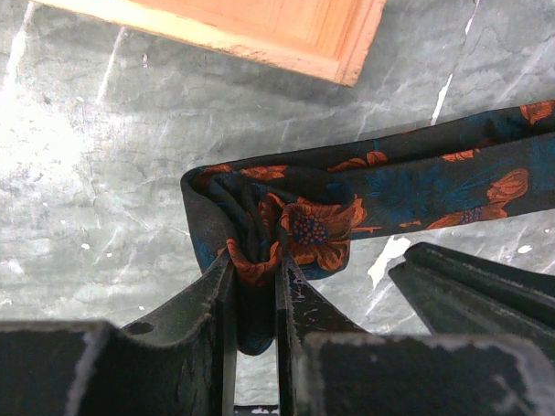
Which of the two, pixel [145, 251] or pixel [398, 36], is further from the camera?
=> pixel [145, 251]
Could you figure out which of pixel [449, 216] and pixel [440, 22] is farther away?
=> pixel [449, 216]
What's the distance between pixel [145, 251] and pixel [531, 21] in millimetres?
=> 196 mm
